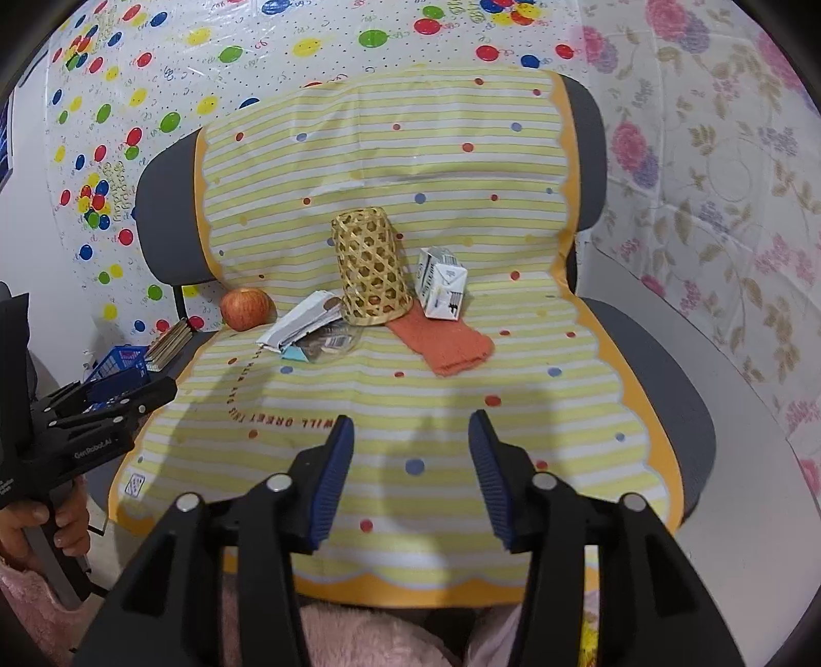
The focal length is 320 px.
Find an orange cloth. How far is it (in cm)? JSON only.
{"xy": [451, 348], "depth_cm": 32.4}
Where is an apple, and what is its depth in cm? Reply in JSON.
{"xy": [246, 309], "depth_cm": 43.6}
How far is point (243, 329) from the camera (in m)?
0.451
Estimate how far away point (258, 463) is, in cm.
24.0
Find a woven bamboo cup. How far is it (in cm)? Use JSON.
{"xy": [377, 297], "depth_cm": 37.1}
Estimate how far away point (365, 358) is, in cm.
34.1
